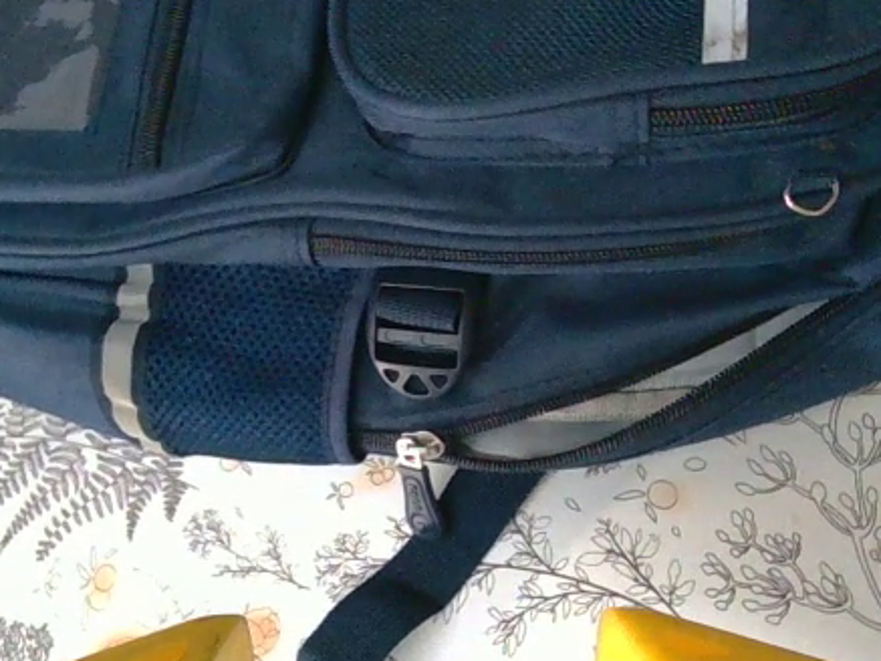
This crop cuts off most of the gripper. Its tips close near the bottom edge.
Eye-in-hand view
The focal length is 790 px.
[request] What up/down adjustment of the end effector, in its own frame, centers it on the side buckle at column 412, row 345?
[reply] down by 2.8 cm
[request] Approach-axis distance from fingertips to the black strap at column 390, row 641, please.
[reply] 11.2 cm
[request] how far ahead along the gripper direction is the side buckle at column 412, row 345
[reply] 14.5 cm
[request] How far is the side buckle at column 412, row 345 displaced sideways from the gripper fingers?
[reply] left by 0.1 cm
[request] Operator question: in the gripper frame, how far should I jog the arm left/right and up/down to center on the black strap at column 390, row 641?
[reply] left by 0.8 cm, down by 11.3 cm
